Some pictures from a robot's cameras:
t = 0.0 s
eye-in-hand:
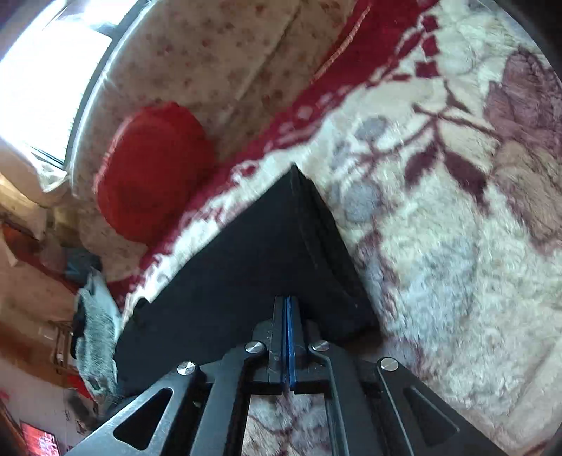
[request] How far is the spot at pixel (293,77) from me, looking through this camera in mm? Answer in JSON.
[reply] {"result_mm": 333}
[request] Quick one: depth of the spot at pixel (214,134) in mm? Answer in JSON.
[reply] {"result_mm": 418}
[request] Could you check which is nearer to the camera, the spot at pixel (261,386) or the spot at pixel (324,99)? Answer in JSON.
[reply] {"result": "spot at pixel (261,386)"}
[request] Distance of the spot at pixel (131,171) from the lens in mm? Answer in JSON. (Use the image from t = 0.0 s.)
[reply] {"result_mm": 380}
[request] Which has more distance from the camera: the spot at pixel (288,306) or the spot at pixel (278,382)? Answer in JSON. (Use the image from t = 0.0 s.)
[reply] {"result": "spot at pixel (288,306)"}
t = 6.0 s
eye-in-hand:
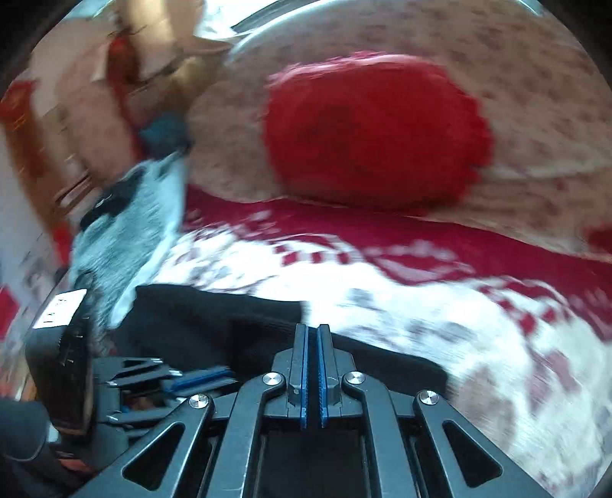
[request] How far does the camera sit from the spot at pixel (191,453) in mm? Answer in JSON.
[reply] {"result_mm": 44}
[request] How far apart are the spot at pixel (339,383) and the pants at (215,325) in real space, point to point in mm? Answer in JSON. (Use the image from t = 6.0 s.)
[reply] {"result_mm": 172}
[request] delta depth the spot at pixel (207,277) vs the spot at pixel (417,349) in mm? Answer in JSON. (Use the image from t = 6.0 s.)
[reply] {"result_mm": 155}
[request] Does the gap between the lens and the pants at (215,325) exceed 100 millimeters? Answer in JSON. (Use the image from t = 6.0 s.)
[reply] {"result": true}
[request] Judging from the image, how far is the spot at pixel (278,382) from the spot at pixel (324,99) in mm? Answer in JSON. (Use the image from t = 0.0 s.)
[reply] {"result_mm": 274}
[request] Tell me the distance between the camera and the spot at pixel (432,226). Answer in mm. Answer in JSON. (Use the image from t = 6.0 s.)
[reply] {"result_mm": 279}
